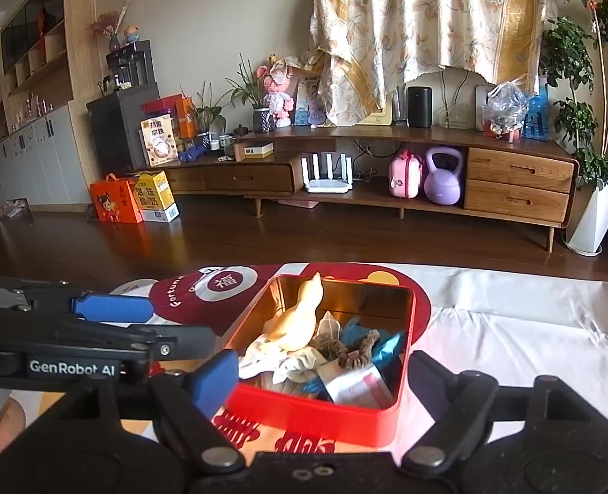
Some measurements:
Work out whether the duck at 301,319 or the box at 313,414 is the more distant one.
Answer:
duck
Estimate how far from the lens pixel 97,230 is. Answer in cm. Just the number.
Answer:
223.2
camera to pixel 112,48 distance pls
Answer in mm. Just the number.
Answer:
2014
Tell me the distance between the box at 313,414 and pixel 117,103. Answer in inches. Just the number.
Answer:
92.4
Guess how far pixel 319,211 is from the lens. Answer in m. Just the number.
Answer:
1.952
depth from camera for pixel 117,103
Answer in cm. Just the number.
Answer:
193.6
